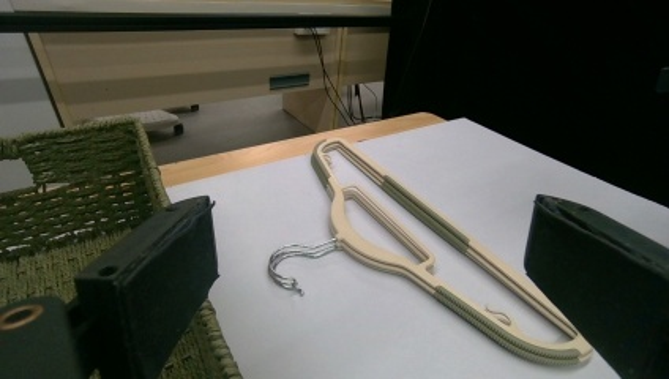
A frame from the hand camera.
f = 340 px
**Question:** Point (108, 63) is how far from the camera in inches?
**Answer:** ~47.0 inches

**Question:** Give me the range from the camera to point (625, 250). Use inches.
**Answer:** ~2.6 inches

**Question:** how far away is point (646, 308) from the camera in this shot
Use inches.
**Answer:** ~2.4 inches

